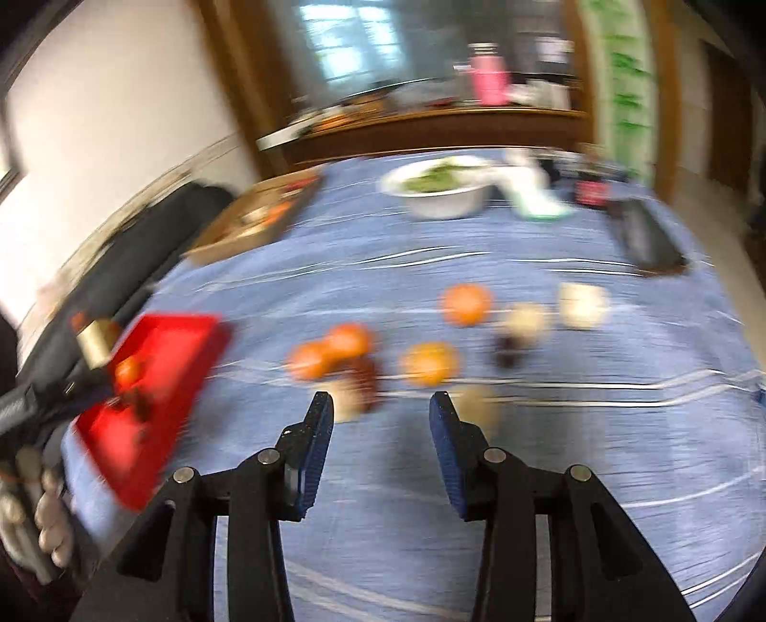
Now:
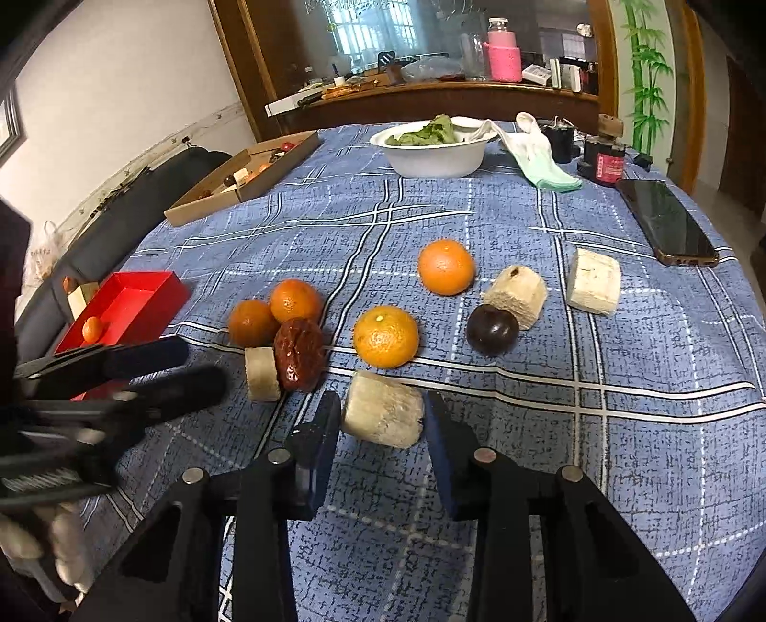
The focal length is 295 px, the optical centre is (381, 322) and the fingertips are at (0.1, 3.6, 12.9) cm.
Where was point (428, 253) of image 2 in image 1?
[451, 296]
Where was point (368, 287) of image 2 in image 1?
[400, 325]
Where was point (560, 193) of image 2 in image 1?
[554, 223]
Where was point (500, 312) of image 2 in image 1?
[512, 337]
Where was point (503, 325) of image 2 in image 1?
[515, 348]
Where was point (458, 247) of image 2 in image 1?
[473, 286]
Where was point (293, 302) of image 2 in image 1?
[350, 341]
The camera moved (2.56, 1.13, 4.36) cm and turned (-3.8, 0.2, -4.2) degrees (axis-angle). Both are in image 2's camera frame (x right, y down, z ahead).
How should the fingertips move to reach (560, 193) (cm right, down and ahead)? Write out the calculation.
Same point in image 1: (554, 223)
Lens distortion: too large to triangulate
Estimated depth ≈ 22.9 cm
Right of the camera ≈ 17.6 cm
Down from the camera ≈ -12.7 cm
Offset = (right, down, depth) − fingertips = (17.6, -12.7, 22.9) − (0.1, 3.6, 12.9) = (17.5, -16.3, 10.0) cm
Between the fingers? no
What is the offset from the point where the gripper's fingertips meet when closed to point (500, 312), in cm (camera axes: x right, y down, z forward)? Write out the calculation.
Same point in image 1: (512, 337)
Lens distortion: too large to triangulate
Estimated depth ≈ 13.7 cm
Right of the camera ≈ 5.9 cm
Down from the camera ≈ -0.5 cm
Offset = (right, down, depth) − fingertips = (5.9, -0.5, 13.7) − (0.1, 3.6, 12.9) = (5.8, -4.1, 0.8) cm
Between the fingers? no
